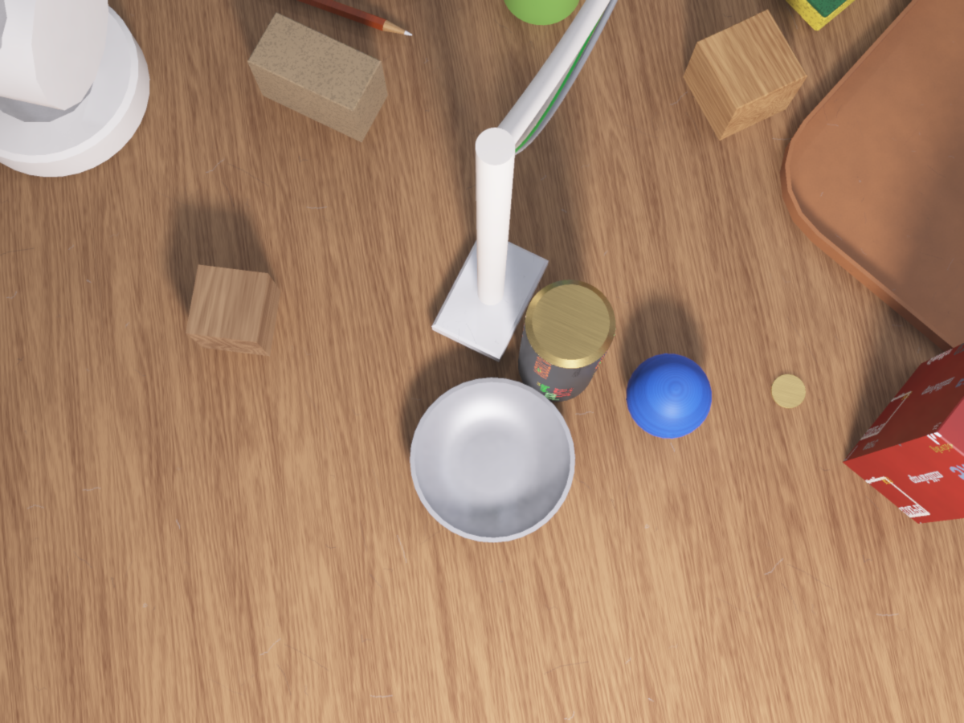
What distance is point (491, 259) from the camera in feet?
2.14

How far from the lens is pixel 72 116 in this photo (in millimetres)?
768

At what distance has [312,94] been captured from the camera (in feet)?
2.47

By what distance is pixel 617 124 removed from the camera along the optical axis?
804 mm

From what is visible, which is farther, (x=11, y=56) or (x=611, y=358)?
(x=611, y=358)

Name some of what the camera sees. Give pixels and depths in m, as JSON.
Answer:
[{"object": "ball", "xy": [668, 395], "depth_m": 0.709}, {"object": "coin", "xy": [788, 391], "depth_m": 0.764}]

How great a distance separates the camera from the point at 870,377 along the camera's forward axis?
2.520 feet

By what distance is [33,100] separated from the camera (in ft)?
2.23

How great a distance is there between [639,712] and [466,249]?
1.106 ft

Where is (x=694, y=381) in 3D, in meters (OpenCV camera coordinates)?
(0.138, 0.013, 0.713)

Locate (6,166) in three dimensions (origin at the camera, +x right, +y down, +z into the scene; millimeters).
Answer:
(-344, -141, 798)

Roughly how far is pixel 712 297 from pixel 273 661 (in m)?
0.39

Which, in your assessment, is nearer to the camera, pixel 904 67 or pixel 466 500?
pixel 466 500

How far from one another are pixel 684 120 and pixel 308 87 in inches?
10.73

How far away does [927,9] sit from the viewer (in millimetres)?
818

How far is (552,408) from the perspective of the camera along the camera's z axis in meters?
0.73

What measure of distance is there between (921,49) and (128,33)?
0.58 meters

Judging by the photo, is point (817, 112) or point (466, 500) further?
point (817, 112)
